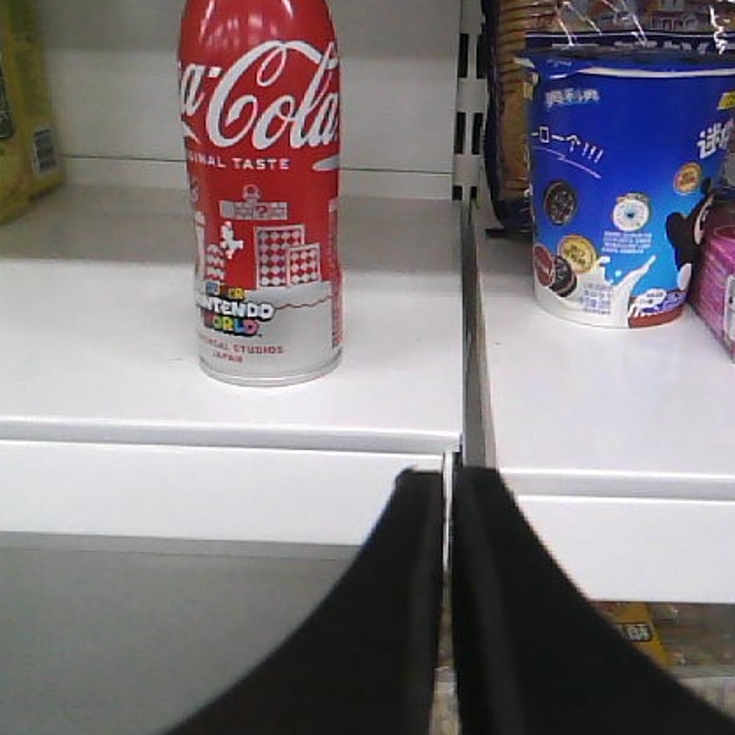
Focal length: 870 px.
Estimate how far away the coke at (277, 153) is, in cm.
27.5
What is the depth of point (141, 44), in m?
0.563
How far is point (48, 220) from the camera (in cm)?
50.4
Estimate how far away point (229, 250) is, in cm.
28.6
